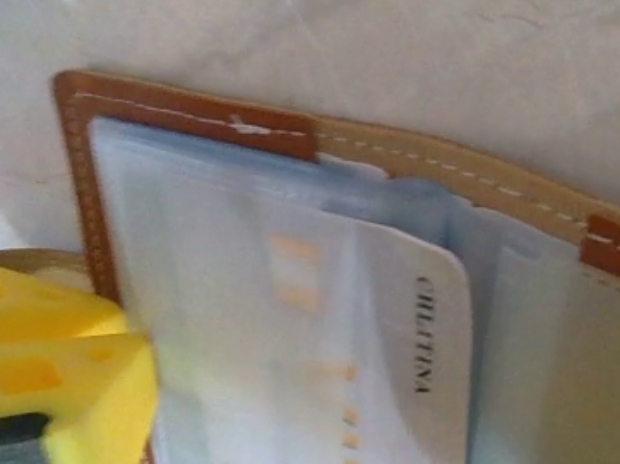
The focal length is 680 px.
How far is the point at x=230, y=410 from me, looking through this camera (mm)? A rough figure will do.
124 millimeters
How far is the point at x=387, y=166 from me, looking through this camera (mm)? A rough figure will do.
92 millimeters
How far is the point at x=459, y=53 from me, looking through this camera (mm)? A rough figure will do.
84 millimeters
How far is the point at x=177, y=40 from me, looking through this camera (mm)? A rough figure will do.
111 millimeters
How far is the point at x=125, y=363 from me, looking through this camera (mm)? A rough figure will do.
120 millimeters
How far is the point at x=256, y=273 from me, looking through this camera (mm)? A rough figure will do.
108 millimeters
